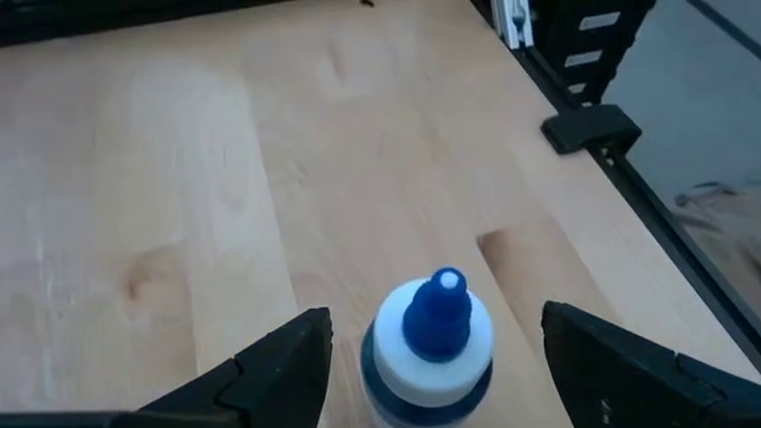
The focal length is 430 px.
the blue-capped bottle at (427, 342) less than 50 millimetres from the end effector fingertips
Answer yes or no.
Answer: Yes
